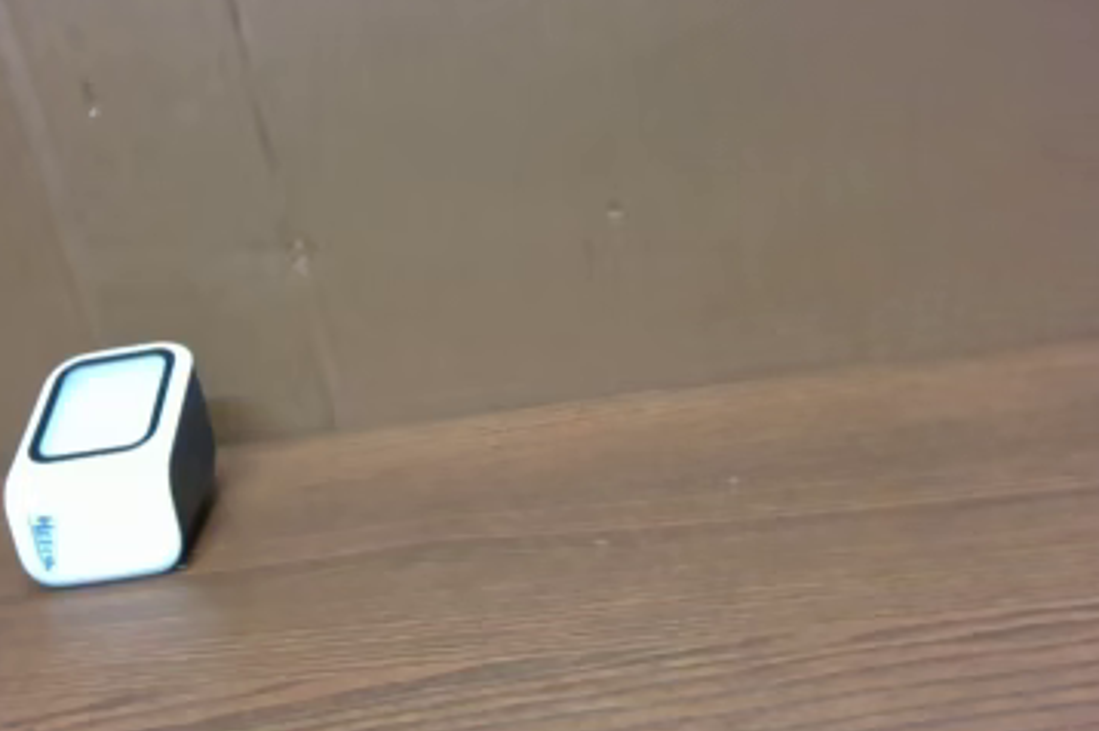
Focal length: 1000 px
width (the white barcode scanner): 109 millimetres
